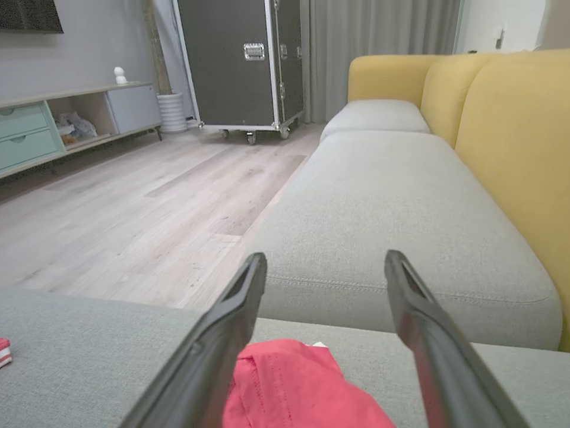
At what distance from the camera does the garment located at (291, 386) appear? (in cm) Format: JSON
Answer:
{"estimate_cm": 21.1}
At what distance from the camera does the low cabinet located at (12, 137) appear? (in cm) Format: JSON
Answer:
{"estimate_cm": 177.6}
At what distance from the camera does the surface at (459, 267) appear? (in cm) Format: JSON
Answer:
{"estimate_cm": 43.7}
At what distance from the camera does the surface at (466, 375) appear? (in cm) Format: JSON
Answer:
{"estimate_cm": 5.6}
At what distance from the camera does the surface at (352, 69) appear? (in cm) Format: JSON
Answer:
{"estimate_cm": 240.0}
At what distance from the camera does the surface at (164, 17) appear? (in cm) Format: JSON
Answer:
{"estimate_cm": 315.8}
